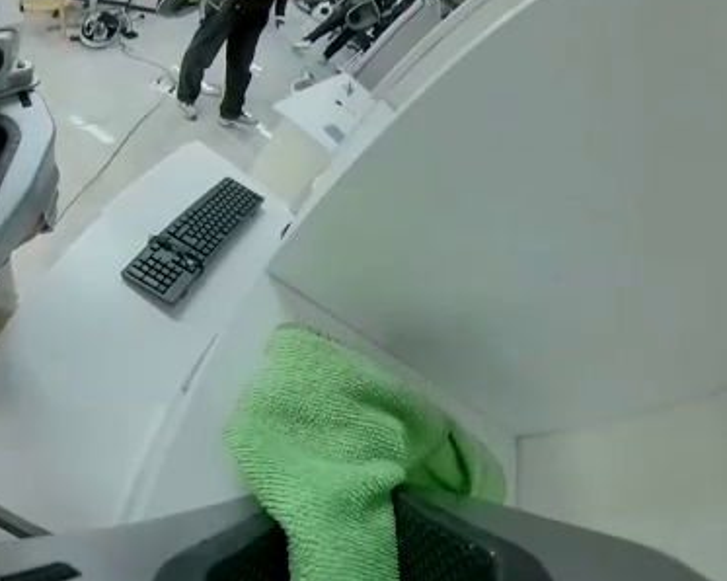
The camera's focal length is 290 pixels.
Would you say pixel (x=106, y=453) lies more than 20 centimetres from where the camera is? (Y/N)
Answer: Y
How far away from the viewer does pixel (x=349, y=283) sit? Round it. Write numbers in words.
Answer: Thirteen centimetres
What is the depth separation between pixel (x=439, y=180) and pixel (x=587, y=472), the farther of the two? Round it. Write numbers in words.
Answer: Seven centimetres
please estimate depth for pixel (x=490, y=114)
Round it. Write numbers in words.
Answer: Seven centimetres
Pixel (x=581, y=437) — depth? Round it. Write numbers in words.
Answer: Seventeen centimetres
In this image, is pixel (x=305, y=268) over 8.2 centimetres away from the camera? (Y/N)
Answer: Y
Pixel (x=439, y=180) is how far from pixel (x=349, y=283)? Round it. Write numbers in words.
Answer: Six centimetres
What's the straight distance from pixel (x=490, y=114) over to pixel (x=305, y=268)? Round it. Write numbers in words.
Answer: Nine centimetres
